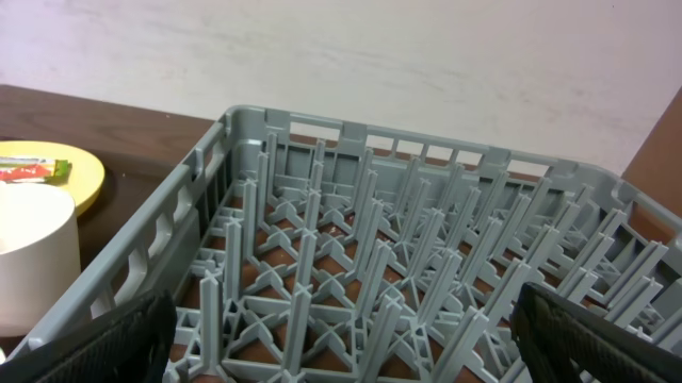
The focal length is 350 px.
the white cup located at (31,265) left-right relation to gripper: Left
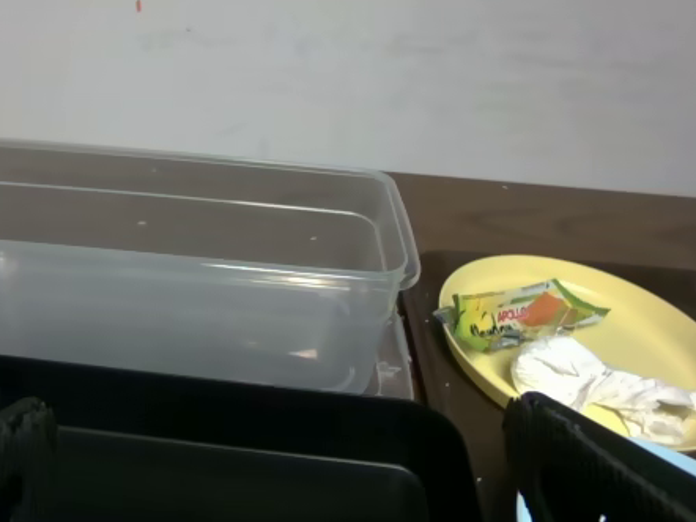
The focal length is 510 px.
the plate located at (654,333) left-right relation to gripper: Right
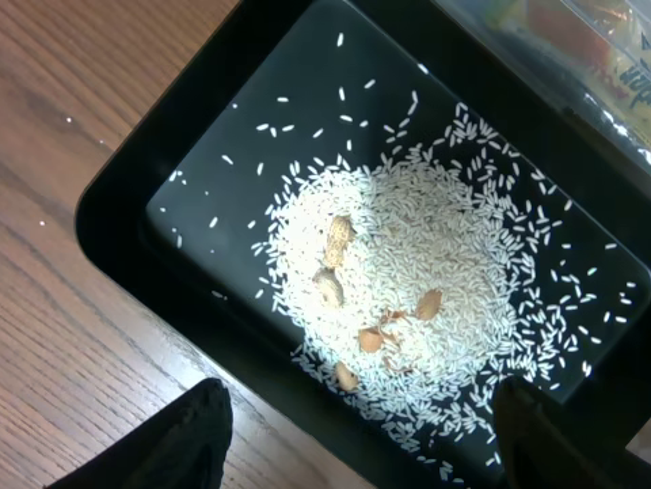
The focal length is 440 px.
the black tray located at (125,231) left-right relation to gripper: Left
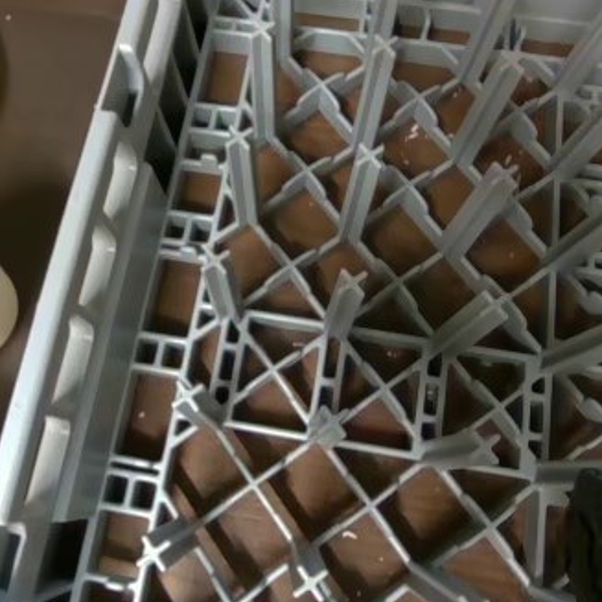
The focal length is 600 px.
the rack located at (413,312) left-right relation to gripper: Right
